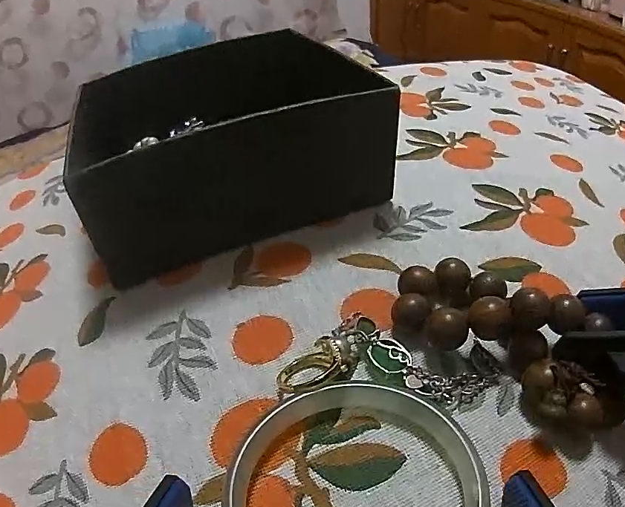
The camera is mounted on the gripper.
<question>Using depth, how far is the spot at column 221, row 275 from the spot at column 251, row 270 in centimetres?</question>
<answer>1.2 cm</answer>
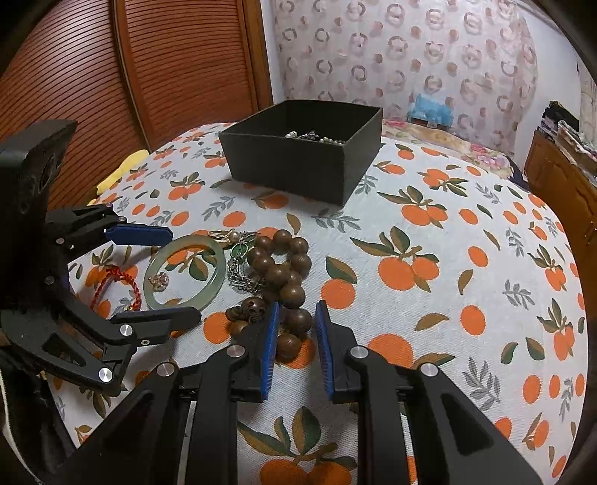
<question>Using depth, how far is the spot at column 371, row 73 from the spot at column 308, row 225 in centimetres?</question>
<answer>202.5 cm</answer>
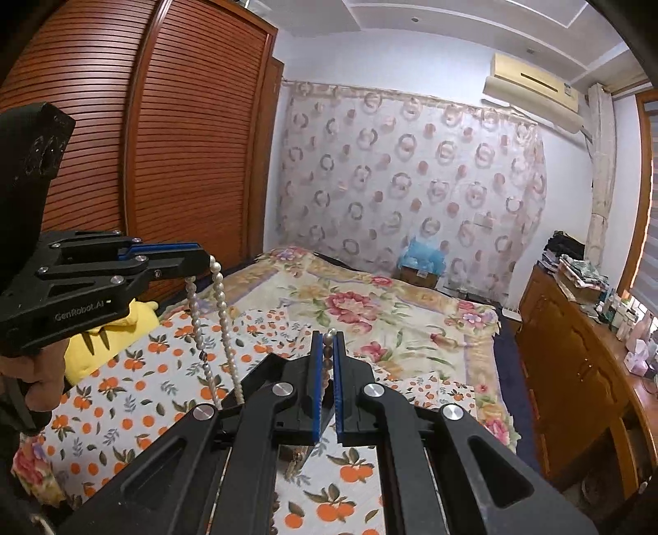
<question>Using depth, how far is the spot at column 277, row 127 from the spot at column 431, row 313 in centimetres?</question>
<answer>205.2 cm</answer>
